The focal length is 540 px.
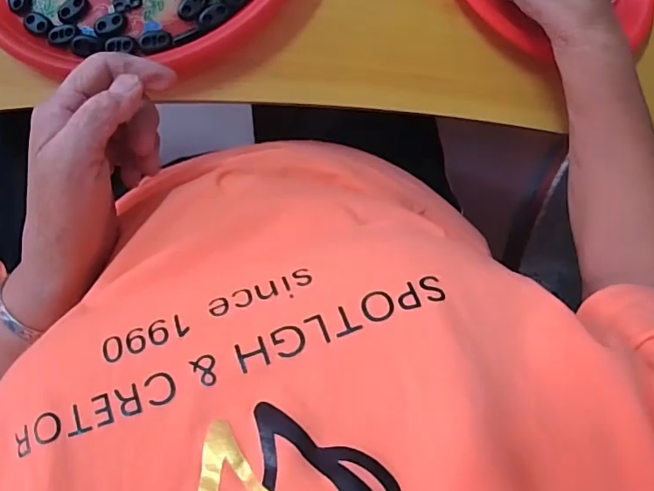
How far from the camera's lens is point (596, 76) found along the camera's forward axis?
30.3 cm

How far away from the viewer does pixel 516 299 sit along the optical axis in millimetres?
201

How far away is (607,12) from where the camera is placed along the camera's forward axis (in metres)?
0.294

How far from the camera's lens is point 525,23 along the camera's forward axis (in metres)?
0.360

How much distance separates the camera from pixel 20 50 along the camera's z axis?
0.284 meters

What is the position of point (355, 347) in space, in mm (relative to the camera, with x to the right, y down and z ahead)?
(10, 35, 183)

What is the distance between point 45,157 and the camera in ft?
0.739

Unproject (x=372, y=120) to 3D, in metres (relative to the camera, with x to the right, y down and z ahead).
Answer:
(0.038, -0.105, 0.438)

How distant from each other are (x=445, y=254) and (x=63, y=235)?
0.582 ft

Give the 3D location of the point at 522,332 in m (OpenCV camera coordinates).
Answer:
(0.072, 0.031, 0.187)

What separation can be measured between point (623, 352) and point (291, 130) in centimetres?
35.8

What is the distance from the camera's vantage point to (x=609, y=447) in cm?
14.9

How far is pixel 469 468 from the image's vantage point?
15.1cm

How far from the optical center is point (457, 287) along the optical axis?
0.663 ft
